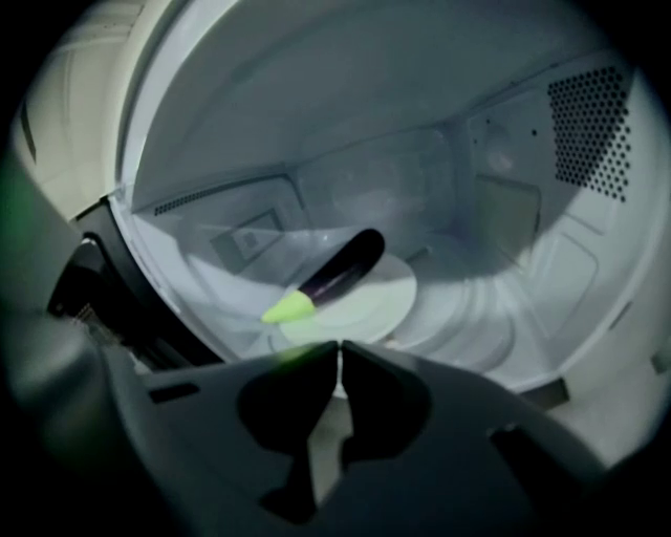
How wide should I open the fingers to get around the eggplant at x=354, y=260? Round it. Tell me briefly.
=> roughly 0.04 m
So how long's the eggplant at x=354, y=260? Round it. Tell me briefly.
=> around 0.14 m
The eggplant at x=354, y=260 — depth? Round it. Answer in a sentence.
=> It's 0.17 m away.
